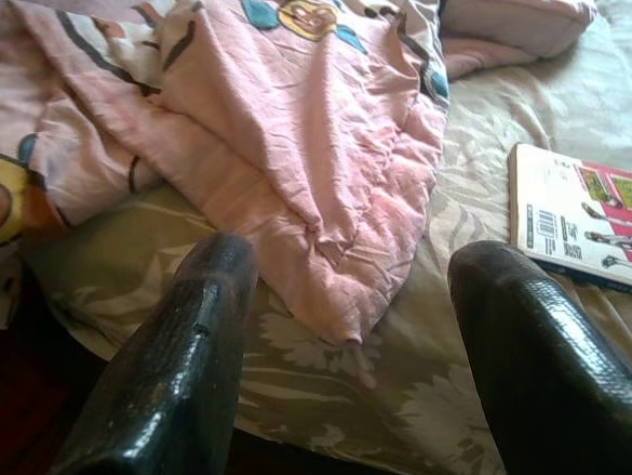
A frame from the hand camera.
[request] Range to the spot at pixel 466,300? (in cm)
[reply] 9.3 cm.
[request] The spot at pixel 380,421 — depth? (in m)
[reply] 0.375 m.
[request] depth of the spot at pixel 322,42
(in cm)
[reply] 42.6 cm.
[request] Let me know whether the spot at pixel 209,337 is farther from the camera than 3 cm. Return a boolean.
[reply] True
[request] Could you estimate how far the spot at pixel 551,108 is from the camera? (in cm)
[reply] 50.0 cm.
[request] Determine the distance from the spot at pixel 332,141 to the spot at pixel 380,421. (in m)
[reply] 0.241 m.
